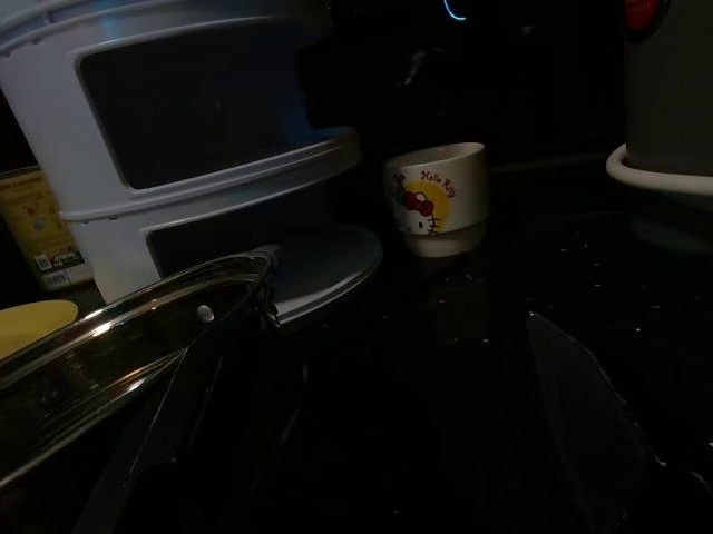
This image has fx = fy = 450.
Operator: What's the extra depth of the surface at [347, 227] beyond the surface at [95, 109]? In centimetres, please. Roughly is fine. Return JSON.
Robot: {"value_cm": 19}
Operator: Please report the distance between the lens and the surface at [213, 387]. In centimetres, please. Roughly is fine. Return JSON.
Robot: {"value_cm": 7}
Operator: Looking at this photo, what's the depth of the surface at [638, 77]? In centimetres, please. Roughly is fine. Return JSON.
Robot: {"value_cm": 28}
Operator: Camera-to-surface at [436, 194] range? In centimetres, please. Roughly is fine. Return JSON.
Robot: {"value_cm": 35}
